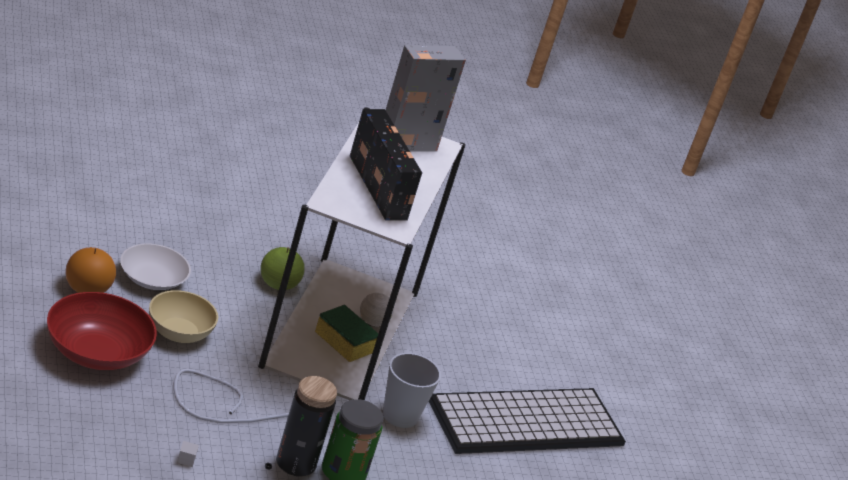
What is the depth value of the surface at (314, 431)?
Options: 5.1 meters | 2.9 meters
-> 2.9 meters
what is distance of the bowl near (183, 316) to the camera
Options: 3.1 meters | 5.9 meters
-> 3.1 meters
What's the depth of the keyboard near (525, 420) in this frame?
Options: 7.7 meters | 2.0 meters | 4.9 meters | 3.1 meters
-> 3.1 meters
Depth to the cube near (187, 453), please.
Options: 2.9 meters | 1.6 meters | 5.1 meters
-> 2.9 meters
